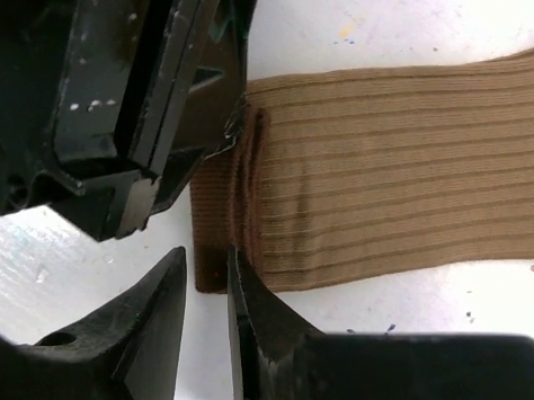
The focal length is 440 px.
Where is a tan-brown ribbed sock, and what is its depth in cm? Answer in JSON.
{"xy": [385, 170], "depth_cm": 16.2}
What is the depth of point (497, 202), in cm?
16.8
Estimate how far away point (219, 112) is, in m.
0.121
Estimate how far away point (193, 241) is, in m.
0.162
